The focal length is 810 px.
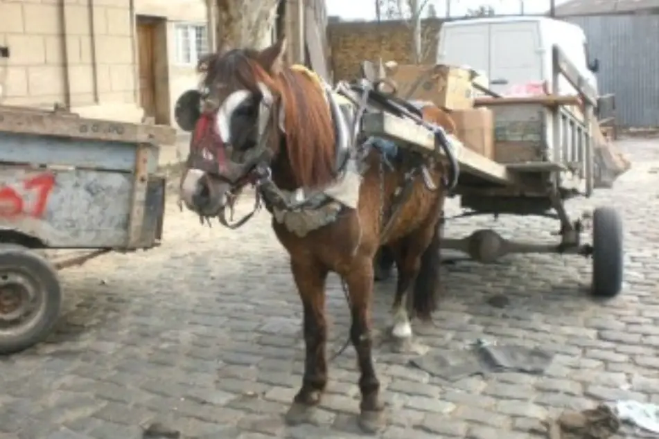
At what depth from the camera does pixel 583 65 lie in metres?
14.5

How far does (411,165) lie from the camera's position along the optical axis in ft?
15.3

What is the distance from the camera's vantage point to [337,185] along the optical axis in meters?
3.80

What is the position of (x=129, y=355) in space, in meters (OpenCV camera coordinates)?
(-1.31, 0.89, 5.28)

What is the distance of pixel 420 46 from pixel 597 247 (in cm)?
1641

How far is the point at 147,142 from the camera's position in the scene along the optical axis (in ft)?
18.1

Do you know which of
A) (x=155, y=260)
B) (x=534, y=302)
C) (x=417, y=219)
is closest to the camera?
(x=417, y=219)

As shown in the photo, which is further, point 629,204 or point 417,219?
point 629,204

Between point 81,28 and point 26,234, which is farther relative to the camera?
point 81,28

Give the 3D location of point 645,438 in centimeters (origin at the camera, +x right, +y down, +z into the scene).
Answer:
(152, 106, 388)

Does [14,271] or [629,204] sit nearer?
[14,271]

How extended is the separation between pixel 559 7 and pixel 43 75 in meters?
23.6

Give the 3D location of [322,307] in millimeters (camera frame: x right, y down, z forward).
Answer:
(-37, 463, 4266)

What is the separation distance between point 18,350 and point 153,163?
4.97 ft

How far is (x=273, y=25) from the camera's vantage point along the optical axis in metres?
17.8

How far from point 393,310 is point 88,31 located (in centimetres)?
797

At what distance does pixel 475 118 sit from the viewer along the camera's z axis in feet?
18.2

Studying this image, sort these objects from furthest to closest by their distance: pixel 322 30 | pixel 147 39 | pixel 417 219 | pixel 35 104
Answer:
pixel 322 30 → pixel 147 39 → pixel 35 104 → pixel 417 219

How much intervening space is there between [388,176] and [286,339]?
160 cm

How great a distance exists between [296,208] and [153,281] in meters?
3.85

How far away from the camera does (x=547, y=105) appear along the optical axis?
5.70 metres

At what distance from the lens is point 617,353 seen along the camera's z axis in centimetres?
509

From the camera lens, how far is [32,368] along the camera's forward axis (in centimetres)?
503
